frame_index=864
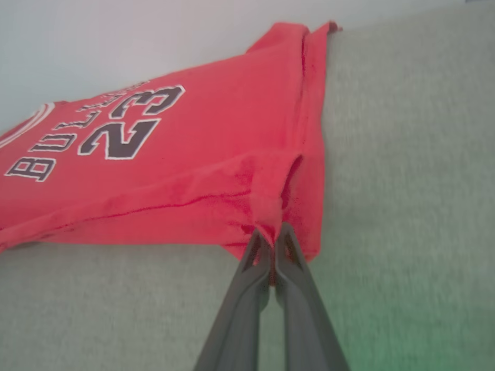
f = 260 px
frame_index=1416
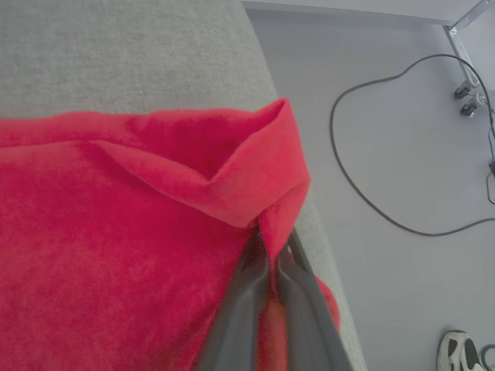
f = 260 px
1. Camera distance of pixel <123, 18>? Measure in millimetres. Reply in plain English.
Somewhere near 185 mm.
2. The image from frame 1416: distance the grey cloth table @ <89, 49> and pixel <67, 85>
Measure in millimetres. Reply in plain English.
Somewhere around 31 mm.
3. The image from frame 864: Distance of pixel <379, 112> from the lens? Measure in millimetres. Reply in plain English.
It's roughly 162 mm from the lens.
